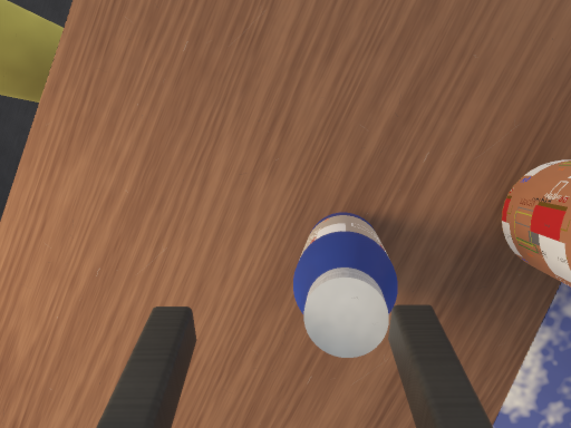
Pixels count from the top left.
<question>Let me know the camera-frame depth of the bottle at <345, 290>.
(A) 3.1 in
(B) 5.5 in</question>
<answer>B</answer>
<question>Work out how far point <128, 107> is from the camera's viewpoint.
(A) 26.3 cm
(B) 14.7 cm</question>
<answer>A</answer>
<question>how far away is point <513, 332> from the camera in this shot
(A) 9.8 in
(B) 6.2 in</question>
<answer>A</answer>
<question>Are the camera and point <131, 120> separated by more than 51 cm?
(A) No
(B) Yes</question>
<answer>A</answer>
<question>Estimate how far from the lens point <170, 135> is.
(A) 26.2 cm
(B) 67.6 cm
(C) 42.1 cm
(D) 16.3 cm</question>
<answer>A</answer>
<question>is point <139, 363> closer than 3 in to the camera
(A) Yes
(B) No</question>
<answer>B</answer>
